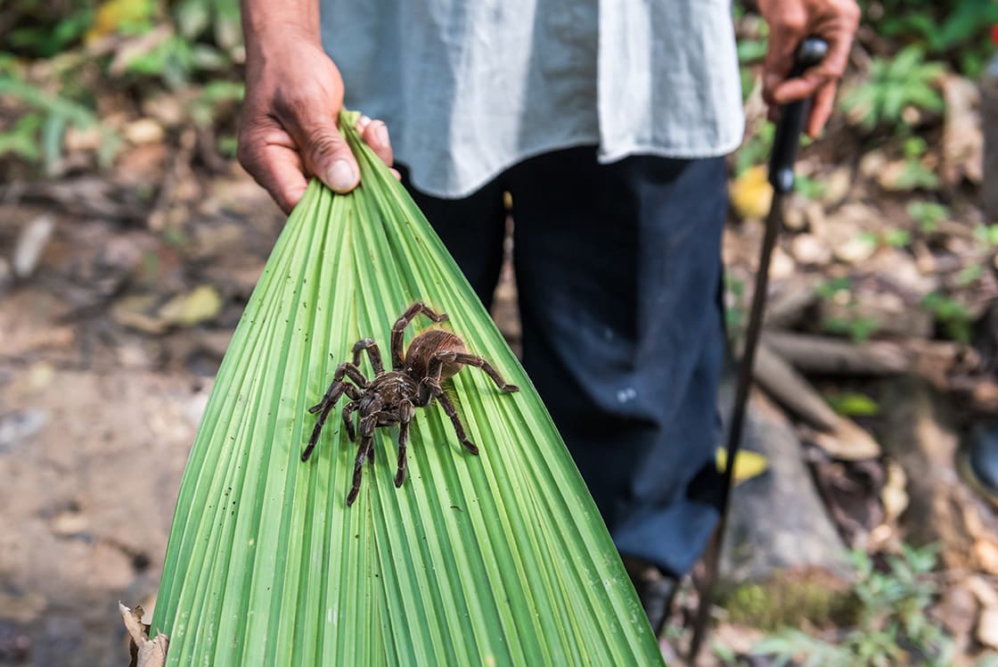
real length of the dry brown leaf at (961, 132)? around 0.28 m
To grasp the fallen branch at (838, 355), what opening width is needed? around 0.08 m
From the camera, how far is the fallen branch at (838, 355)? around 2.93 m
